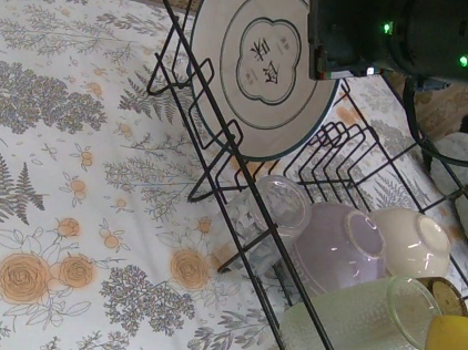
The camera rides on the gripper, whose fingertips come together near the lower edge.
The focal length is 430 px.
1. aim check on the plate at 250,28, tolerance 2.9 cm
No.
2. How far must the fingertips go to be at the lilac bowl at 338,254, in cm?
32.9 cm.
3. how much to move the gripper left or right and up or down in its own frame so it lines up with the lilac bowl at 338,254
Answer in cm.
Right 12.6 cm; down 15.9 cm.
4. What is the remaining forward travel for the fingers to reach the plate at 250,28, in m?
0.386 m.
